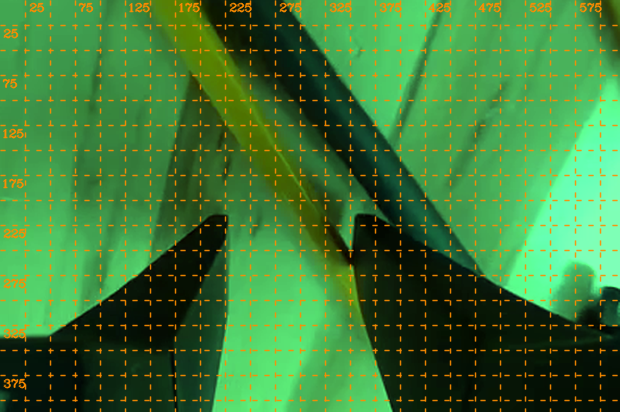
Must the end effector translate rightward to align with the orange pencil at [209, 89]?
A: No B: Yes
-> A: No
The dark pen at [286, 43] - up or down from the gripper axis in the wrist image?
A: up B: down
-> A: up
